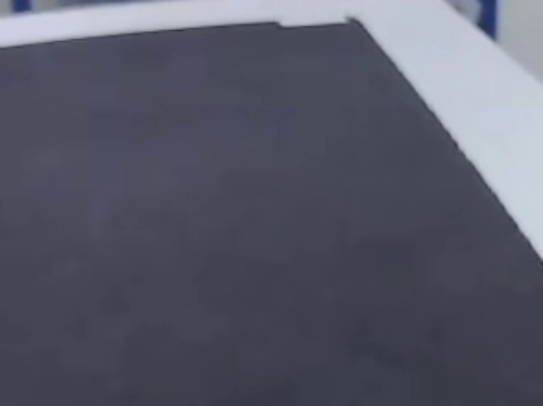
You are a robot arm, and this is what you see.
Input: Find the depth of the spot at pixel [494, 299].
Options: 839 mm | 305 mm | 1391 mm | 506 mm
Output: 506 mm
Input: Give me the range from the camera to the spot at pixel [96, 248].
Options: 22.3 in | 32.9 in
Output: 22.3 in
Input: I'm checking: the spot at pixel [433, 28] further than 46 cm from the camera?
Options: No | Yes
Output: Yes
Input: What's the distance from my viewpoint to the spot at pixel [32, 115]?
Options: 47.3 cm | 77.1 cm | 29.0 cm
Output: 77.1 cm
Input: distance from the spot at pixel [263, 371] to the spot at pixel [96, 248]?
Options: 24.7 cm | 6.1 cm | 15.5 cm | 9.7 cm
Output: 15.5 cm
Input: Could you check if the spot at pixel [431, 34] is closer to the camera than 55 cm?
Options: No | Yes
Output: No
